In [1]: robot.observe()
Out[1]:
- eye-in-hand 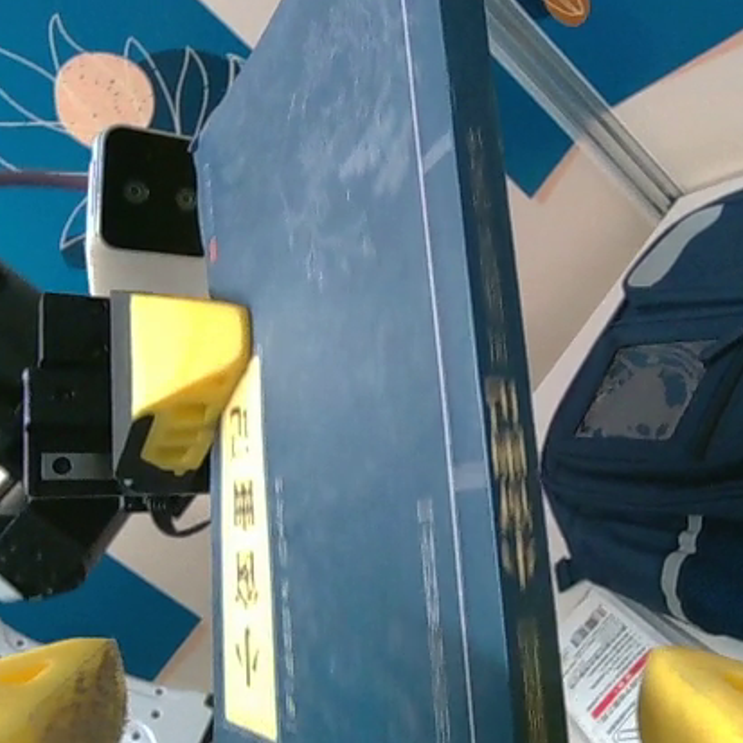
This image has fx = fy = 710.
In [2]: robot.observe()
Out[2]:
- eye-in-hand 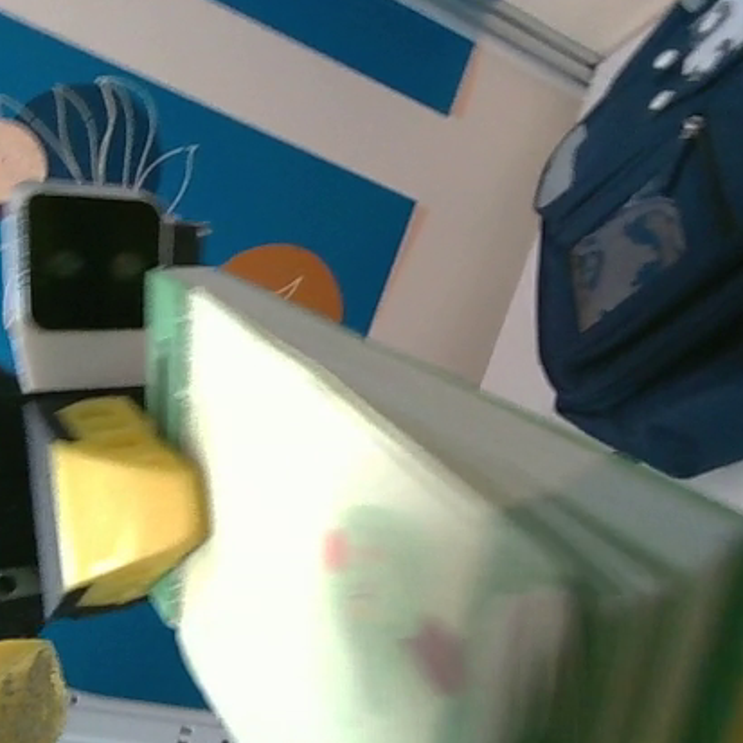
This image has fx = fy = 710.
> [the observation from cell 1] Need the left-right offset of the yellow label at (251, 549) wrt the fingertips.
Left: 32 millimetres
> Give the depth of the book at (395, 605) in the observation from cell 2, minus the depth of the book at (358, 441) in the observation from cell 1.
-41 millimetres
